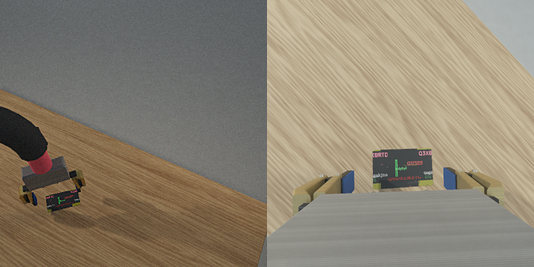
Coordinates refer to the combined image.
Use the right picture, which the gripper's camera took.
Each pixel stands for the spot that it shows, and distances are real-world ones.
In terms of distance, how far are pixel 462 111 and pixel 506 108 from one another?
0.081m

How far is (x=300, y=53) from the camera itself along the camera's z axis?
20.0cm

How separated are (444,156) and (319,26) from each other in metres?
0.267

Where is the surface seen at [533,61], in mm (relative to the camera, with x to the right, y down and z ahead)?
(1057, -571, 1122)

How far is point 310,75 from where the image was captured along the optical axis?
198 millimetres

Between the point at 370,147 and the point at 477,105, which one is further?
the point at 477,105

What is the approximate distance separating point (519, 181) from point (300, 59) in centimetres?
37.8

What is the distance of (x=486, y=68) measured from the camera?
239mm

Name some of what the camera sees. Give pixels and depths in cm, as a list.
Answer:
- card (402, 168): 20.1 cm

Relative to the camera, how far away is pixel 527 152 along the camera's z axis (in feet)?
0.763

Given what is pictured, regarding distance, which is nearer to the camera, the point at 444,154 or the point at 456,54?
the point at 444,154

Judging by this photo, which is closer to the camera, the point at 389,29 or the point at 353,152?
the point at 353,152

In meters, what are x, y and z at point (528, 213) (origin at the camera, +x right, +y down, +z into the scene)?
(0.201, 0.125, 0.221)

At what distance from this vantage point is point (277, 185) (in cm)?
17.8

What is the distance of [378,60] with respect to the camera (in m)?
0.215

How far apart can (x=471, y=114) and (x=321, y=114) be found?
0.737 feet

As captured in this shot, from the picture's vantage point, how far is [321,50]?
0.669 feet

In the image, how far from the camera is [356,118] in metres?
0.200
